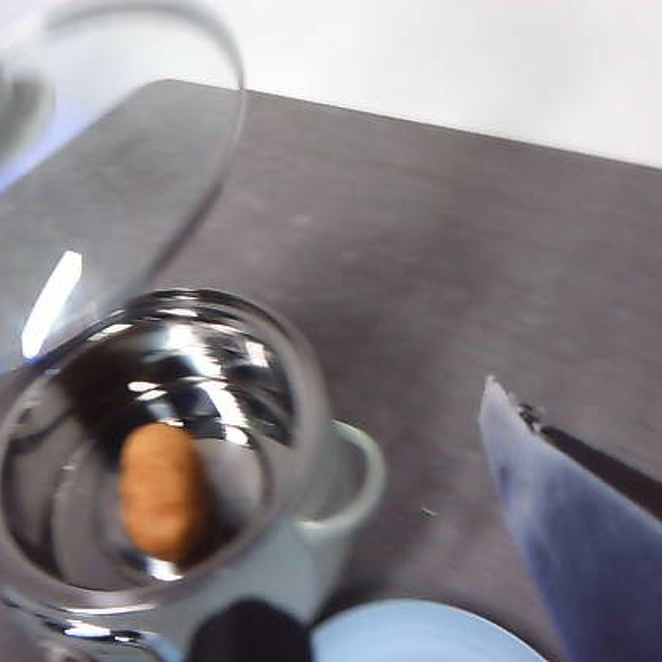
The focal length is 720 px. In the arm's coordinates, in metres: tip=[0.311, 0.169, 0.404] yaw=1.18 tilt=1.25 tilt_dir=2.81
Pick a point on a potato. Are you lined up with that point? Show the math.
Potato: at (160, 491)
Spot straight below the gripper: below the picture
Gap right in the picture ≈ -0.101 m
Gap up in the picture ≈ 0.179 m
Picture right, in the arm's axes = (cos(yaw), sin(yaw)) = (cos(1.18), sin(1.18)) = (0.381, 0.925)
Picture up, in the arm's axes = (-sin(yaw), cos(yaw)) = (-0.925, 0.381)
Move = gap right × picture right + gap up × picture up = -0.101 × (0.381, 0.925) + 0.179 × (-0.925, 0.381) = (-0.204, -0.025) m
Goal = tip + move = (0.311, 0.169) + (-0.204, -0.025) = (0.107, 0.144) m
Length of the move = √((-0.204)² + (-0.025)²) = 0.206 m
Lined up (within 0.02 m)? 0.206 ≥ 0.02, so no
